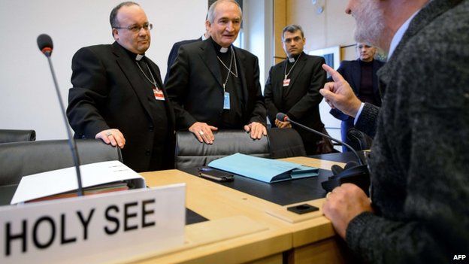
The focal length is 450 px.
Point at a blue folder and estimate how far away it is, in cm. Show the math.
Position in the image: (263, 168)
Endpoints: (208, 163), (317, 174)
Apparent size = sqrt((317 - 208)^2 + (174 - 163)^2) = 110 px
Physical size: about 33.8 cm
Depth = focal length * physical size / apparent size = 450 * 33.8 / 110 = 138.3 cm
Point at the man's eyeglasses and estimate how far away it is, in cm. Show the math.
Position in the image: (137, 28)
Endpoints: (114, 28), (152, 26)
Apparent size = sqrt((152 - 114)^2 + (28 - 26)^2) = 38 px
Physical size: about 18.3 cm
Depth = focal length * physical size / apparent size = 450 * 18.3 / 38 = 216.7 cm
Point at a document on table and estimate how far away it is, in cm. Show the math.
Position in the image: (71, 183)
Endpoints: (16, 189), (138, 174)
Apparent size = sqrt((138 - 16)^2 + (189 - 174)^2) = 123 px
Physical size: about 27.4 cm
Depth = focal length * physical size / apparent size = 450 * 27.4 / 123 = 100.2 cm
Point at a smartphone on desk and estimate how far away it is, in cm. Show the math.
Position in the image: (215, 174)
Endpoints: (198, 171), (234, 178)
Apparent size = sqrt((234 - 198)^2 + (178 - 171)^2) = 37 px
Physical size: about 11.0 cm
Depth = focal length * physical size / apparent size = 450 * 11.0 / 37 = 133.8 cm
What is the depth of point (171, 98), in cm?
231.6
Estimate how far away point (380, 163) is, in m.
0.899
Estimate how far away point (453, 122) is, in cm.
75.5
